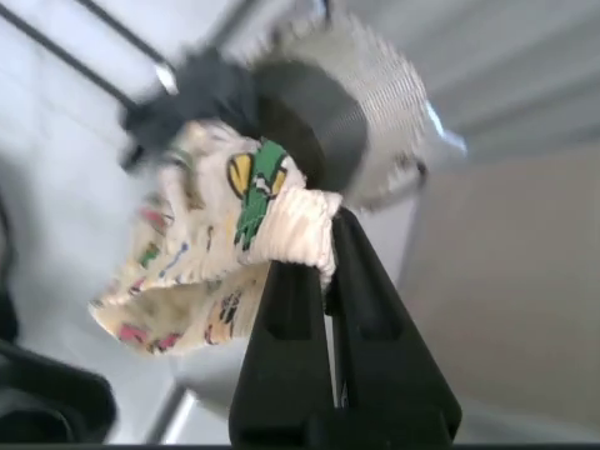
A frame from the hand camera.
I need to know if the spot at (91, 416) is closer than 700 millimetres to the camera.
yep
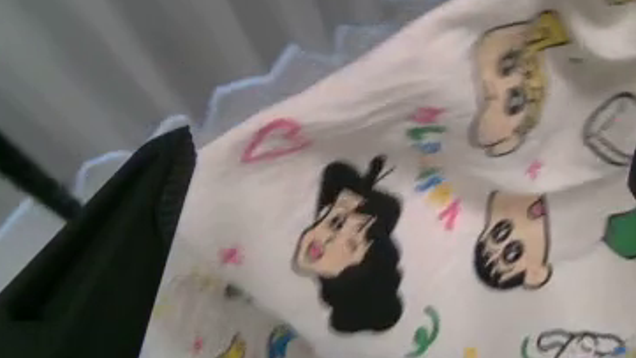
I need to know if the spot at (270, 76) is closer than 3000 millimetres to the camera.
yep
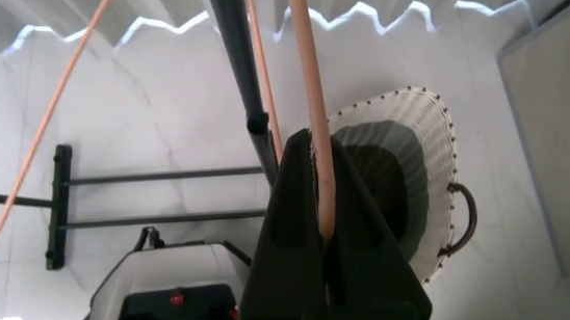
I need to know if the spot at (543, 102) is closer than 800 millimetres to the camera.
nope
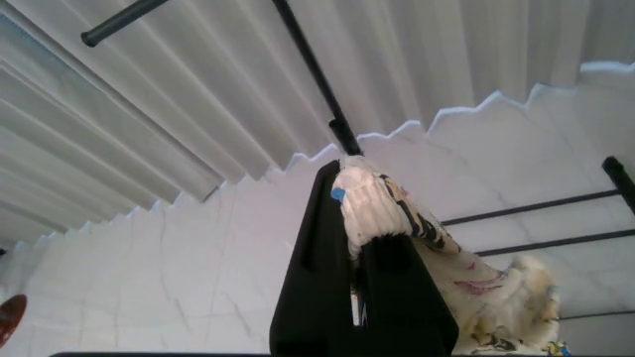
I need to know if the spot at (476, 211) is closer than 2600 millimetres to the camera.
yep
